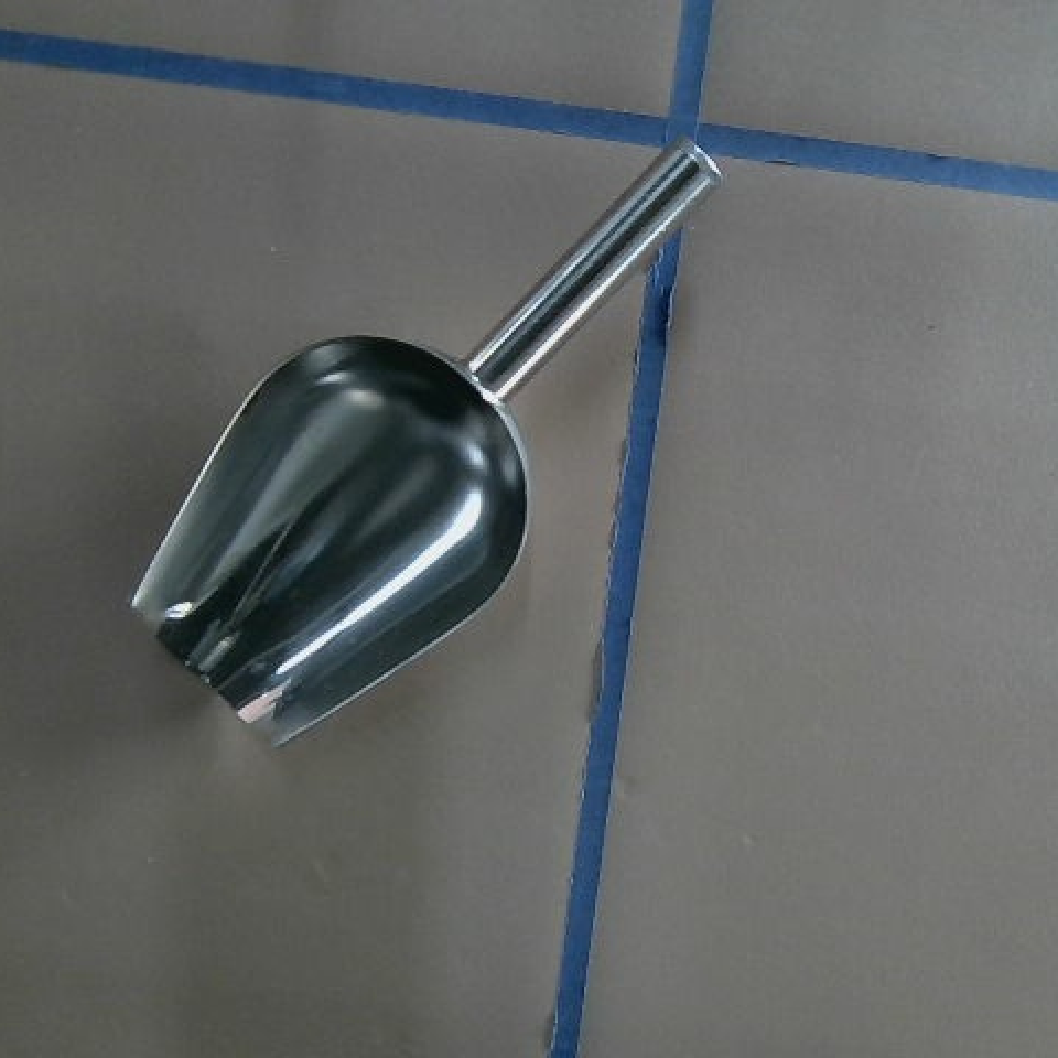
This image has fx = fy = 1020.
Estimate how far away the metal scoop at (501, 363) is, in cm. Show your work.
Real span ≈ 23.5 cm
Endpoints: (193, 672), (706, 159)
Span in pixels = √((706 - 193)² + (672 - 159)²) = 725 px
Depth = focal length × real span / span in pixels = 1020 × 23.5 / 725 = 33.1 cm
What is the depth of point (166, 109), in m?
0.345
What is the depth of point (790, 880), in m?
0.371
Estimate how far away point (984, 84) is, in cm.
35.3
